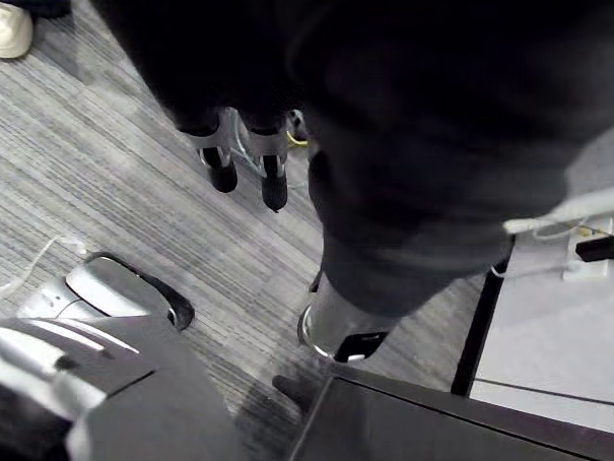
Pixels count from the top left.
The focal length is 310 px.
measured depth of the matt black cover @ [406, 108] (centimetres) ... 5.4
direct distance the spot at pixel [548, 314]–the matt black cover @ [406, 108] (centimetres) ... 86.6
farther of the spot at pixel [14, 68] and the spot at pixel [490, 357] ... spot at pixel [490, 357]
